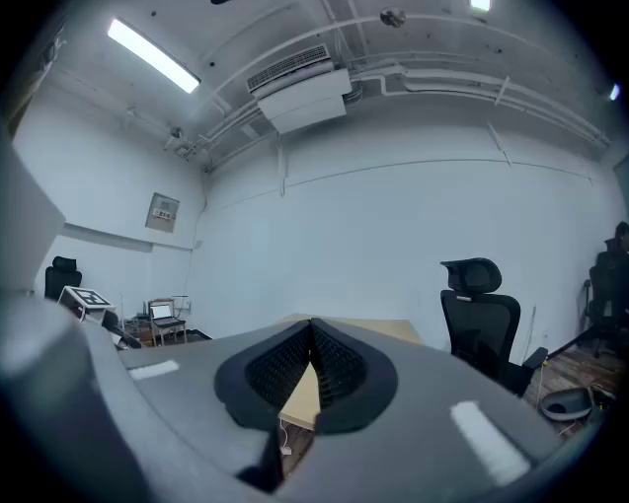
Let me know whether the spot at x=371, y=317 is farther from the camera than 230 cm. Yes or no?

No.

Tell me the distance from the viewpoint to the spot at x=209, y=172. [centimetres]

Close to 237.2 cm.

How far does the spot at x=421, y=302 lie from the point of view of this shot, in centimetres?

98.4 cm from the camera.

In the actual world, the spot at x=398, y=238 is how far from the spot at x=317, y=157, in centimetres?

Close to 126.7 cm.

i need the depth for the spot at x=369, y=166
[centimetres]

Looks like 131.3 cm.

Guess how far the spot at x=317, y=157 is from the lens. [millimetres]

Close to 1568 mm.

